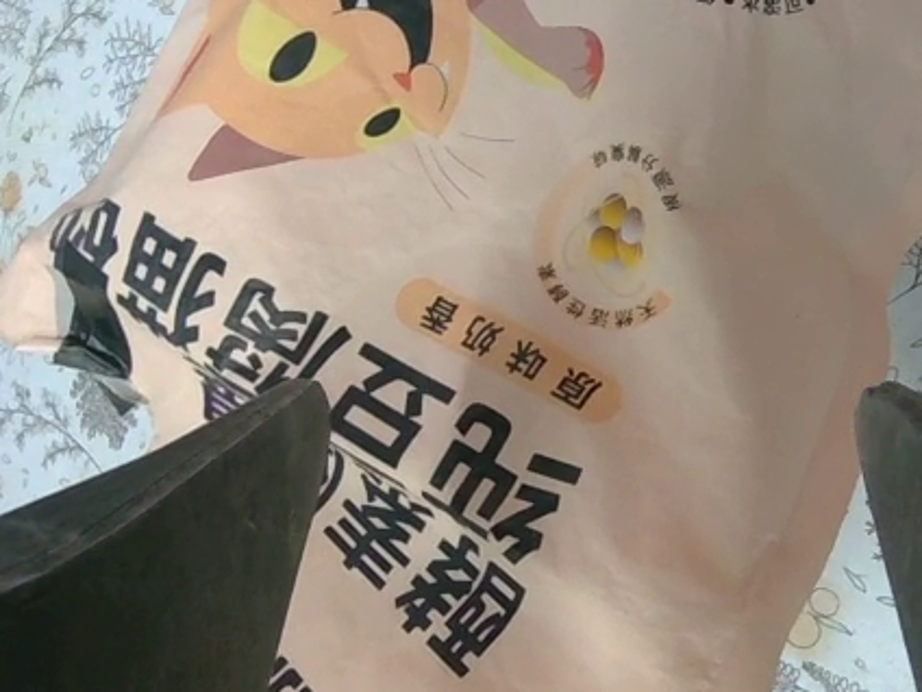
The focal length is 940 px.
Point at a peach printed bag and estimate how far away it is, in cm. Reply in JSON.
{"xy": [564, 120], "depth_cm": 19.2}
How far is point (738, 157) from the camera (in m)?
0.18
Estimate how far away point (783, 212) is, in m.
0.18
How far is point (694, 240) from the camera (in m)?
0.18
